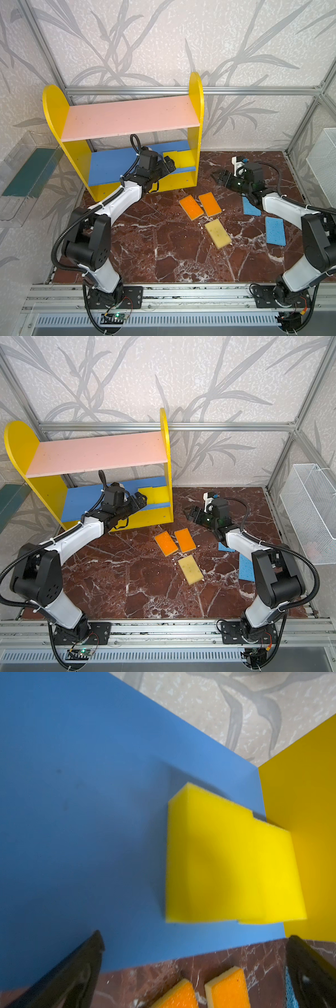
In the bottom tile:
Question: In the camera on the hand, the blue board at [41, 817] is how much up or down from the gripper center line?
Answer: up 0.052 m

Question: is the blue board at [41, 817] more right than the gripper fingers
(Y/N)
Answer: N

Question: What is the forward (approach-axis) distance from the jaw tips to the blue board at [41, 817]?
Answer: 0.035 m

